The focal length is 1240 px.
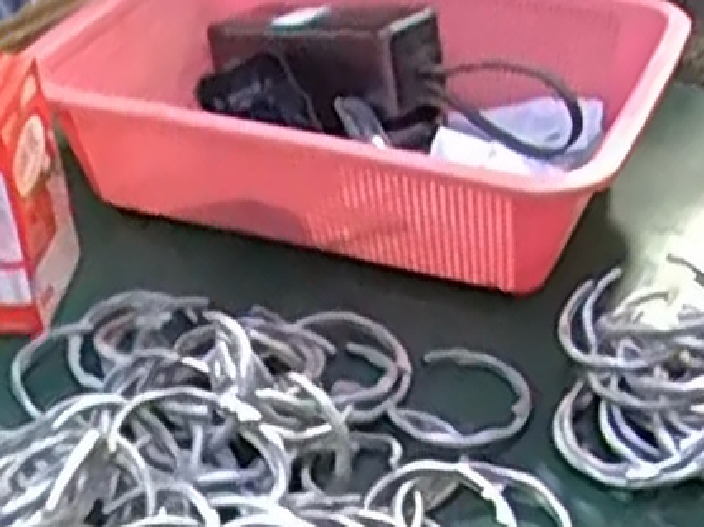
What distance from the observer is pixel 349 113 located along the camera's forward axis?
0.630 m

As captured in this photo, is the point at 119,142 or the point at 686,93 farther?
the point at 686,93

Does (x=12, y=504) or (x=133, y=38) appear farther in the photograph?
(x=133, y=38)

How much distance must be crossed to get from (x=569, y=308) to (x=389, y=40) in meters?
0.182

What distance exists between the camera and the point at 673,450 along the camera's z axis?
466 millimetres

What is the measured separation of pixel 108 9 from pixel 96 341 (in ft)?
0.714

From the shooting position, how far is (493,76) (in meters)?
0.667

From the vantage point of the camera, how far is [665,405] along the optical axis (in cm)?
47.0

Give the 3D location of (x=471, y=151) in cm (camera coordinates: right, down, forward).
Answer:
(6.0, -5.6, 62.4)

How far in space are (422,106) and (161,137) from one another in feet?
0.490

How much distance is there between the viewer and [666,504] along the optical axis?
0.462m

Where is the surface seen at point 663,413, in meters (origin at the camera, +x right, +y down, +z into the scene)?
(0.121, 0.058, 0.475)

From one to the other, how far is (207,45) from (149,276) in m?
0.165

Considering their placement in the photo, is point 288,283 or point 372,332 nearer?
point 372,332

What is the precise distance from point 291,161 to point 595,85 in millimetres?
203

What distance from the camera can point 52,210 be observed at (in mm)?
571

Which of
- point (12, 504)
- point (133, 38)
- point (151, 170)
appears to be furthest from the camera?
point (133, 38)

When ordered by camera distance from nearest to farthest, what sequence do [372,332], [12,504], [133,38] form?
1. [12,504]
2. [372,332]
3. [133,38]

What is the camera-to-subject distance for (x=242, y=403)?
0.445 metres

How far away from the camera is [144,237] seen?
0.629 meters

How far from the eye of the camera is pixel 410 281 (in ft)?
1.911

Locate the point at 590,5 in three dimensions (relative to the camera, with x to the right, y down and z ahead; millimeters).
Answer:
(124, -133, 648)

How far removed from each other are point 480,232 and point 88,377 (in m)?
0.179
